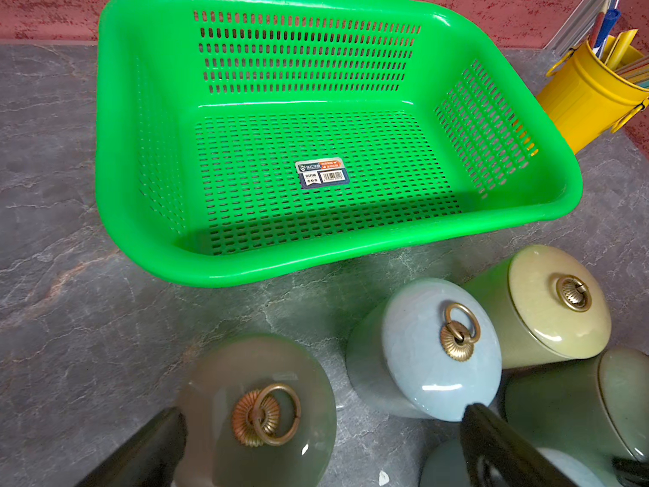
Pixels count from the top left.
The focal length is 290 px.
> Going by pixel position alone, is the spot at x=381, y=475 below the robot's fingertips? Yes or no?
Yes.
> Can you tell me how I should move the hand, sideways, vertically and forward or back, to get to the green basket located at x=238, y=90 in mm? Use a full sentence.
The move that takes the tool tip to the green basket located at x=238, y=90, in its own frame, is 93 millimetres to the left, 96 millimetres up and 301 millimetres forward.
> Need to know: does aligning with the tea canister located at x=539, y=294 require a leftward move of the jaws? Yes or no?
no
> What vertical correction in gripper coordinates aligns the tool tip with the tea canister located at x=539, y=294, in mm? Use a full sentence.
The up/down move of the end effector in its own frame that lines it up with the tea canister located at x=539, y=294 is 25 millimetres down.
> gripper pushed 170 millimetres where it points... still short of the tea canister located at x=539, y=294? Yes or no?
no
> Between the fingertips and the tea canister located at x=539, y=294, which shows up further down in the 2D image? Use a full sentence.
The fingertips are further down in the 2D image.
